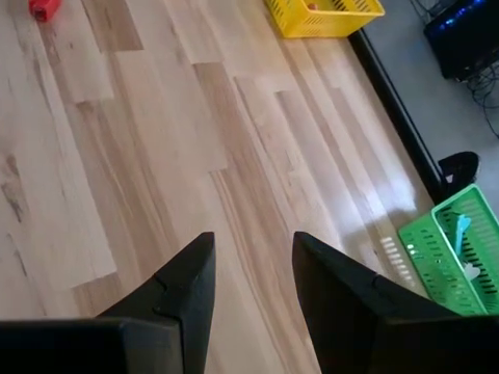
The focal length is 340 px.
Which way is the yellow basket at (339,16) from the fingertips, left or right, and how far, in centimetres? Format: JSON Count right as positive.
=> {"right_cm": 12.8}
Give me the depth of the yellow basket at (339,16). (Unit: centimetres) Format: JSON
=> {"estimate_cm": 41.3}
